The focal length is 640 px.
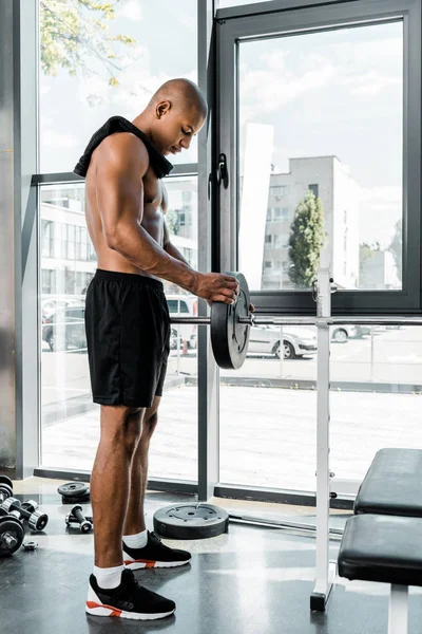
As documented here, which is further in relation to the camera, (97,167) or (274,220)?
(274,220)

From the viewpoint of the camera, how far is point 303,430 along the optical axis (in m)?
2.81

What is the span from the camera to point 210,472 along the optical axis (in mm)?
2830

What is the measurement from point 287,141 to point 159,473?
5.34 ft

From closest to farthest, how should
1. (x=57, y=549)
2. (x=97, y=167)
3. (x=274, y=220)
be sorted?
(x=97, y=167) < (x=57, y=549) < (x=274, y=220)

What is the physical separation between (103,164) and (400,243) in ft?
4.37

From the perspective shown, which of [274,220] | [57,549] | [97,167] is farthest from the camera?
[274,220]

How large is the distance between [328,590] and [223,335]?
0.81 metres

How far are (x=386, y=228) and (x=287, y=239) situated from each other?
417mm

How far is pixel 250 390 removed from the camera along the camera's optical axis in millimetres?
2879

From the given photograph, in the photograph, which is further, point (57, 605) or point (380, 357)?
point (380, 357)

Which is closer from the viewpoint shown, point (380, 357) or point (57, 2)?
point (380, 357)

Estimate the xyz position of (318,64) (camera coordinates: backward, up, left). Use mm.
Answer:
(-2672, 1049, -446)

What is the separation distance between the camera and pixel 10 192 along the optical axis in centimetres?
320

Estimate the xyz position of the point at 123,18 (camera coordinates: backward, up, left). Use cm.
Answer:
(-303, 141, 41)

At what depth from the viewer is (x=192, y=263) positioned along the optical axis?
293 cm

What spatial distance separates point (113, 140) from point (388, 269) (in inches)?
51.2

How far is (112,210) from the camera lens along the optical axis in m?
1.70

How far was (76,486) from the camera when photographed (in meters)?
2.80

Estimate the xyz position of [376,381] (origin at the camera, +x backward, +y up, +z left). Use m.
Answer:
(-2.66, -0.27, -0.68)

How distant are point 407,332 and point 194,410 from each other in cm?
102

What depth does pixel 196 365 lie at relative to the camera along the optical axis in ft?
9.62

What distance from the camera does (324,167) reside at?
8.80 feet
